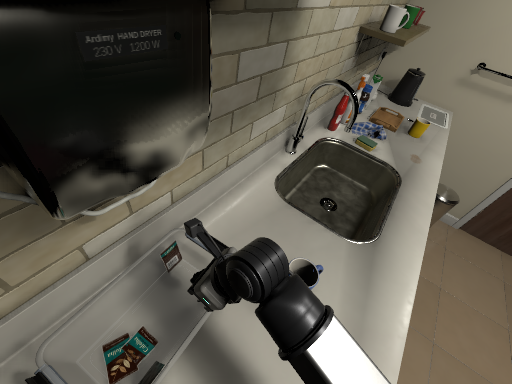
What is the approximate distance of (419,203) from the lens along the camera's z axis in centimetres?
101.4

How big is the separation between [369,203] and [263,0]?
3.284 ft

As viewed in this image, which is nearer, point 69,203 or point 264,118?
point 69,203

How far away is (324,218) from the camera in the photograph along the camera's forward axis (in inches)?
42.87

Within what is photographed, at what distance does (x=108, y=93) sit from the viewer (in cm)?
24.2

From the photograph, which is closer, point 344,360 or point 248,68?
point 344,360

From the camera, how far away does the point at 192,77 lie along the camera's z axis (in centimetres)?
31.8

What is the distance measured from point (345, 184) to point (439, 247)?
1466 millimetres

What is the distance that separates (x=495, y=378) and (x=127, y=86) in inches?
90.60

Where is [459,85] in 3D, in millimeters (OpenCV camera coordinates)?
(1501, -786, 1778)

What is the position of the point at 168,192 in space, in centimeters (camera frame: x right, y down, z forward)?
(-22.6, 0.1, 62.1)

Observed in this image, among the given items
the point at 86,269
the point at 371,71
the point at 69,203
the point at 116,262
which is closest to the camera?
the point at 69,203

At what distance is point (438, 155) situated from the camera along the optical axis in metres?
1.340

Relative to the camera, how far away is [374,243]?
821 millimetres

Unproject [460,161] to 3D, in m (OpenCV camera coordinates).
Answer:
(1.707, -0.255, 2.012)

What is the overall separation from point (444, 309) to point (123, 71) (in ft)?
7.399

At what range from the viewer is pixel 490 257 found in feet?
6.918

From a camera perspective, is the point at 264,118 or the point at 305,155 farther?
the point at 305,155

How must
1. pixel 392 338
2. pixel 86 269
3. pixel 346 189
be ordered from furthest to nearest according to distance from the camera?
1. pixel 346 189
2. pixel 392 338
3. pixel 86 269

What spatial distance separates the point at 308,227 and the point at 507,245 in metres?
2.445

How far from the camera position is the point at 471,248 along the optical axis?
7.039 ft

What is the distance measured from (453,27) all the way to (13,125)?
2.377 m

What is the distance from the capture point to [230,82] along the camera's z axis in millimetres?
587
